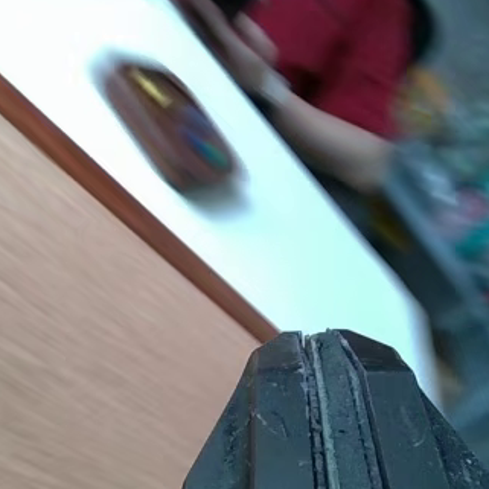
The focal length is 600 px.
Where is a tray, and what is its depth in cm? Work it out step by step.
Location: (172, 127)
Endpoints: (121, 58), (215, 188)
Span in the image = sqrt((215 - 121)^2 + (188 - 58)^2) = 160 px
Real span ≈ 8.2 cm
Distance = focal length * real span / span in the image = 600 * 8.2 / 160 = 30.8 cm
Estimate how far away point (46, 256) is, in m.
0.191
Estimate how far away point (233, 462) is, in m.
0.069
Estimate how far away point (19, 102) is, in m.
0.226
